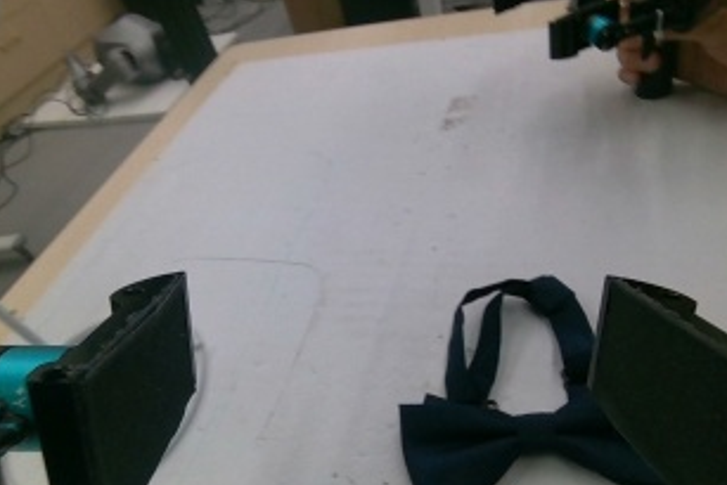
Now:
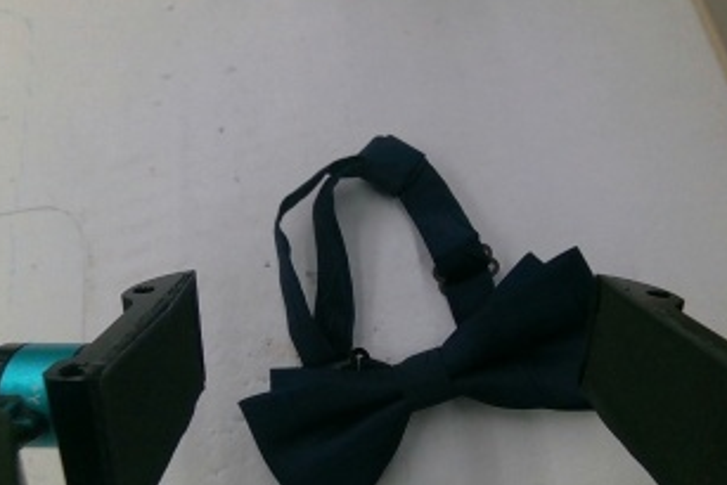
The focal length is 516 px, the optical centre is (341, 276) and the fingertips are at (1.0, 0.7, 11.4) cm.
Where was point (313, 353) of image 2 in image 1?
[458, 393]
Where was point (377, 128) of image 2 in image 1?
[544, 271]
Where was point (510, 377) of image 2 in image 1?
[604, 449]
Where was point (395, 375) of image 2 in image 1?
[514, 419]
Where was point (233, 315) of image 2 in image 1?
[406, 360]
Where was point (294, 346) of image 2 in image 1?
[445, 388]
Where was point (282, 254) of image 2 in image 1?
[457, 324]
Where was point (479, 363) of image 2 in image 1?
[581, 429]
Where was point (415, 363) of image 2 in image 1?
[531, 418]
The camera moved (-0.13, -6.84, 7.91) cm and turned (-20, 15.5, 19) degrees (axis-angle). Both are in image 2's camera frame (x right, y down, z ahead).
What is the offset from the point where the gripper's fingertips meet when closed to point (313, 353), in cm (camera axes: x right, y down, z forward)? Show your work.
In image 1: (458, 393)
Lens distortion: small
With the camera's turn undone = (458, 393) rotated by (20, -15.5, -19) degrees = (318, 192)
Disparity in y = 192 − 353 = -161 px
Pixels from centre = 192 − 276 = -84 px
Depth = (focal length × move down − pixels from centre × move ahead) / disparity = (516 × (-6.84) − (-84) × 7.91) / (-161) = (-3529.44 − (-664.44)) / (-161) = -2865 / (-161) = 17.8 cm
Right of the camera = (x − centre x) × depth / focal length = (313 − 341) × 17.8 / 516 = -1.0 cm
Down from the camera = (y − centre y) × depth / focal length = (353 − 276) × 17.8 / 516 = 2.7 cm
From the fingertips = (right, down, depth) − fingertips = (-1.0, 2.7, 17.8) − (1.0, 0.7, 11.4) = (-2.0, 2.0, 6.4) cm
Between the fingers? no
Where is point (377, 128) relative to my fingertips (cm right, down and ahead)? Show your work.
In image 1: (544, 271)
Lens distortion: small
With the camera's turn undone = (544, 271) rotated by (20, -15.5, -19) degrees = (363, 45)
Disparity in y = 45 − 128 = -83 px
Pixels from centre = 45 − 276 = -231 px
Depth = (focal length × move down − pixels from centre × move ahead) / disparity = (516 × (-6.84) − (-231) × 7.91) / (-83) = (-3529.44 − (-1827.21)) / (-83) = -1702.23 / (-83) = 20.5 cm
Right of the camera = (x − centre x) × depth / focal length = (377 − 341) × 20.5 / 516 = 1.4 cm
Down from the camera = (y − centre y) × depth / focal length = (128 − 276) × 20.5 / 516 = -5.9 cm
From the fingertips = (right, down, depth) − fingertips = (1.4, -5.9, 20.5) − (1.0, 0.7, 11.4) = (0.4, -6.6, 9.1) cm
Between the fingers? no
